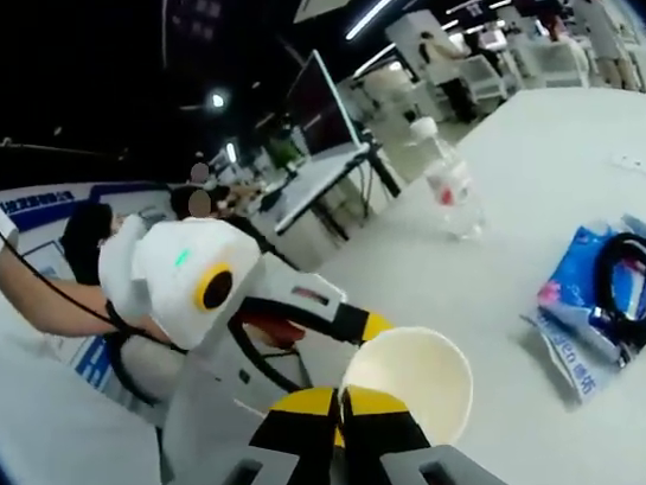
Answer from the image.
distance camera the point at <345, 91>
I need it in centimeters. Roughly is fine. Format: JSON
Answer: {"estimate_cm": 428}
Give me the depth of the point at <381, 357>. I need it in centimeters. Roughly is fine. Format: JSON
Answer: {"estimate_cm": 11}
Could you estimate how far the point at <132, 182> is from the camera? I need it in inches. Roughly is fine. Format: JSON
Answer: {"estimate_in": 138}
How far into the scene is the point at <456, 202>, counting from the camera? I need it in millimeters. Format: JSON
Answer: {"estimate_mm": 288}
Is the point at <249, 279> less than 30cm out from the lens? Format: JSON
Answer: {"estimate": true}
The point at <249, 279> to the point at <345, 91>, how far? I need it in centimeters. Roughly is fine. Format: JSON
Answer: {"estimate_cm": 512}
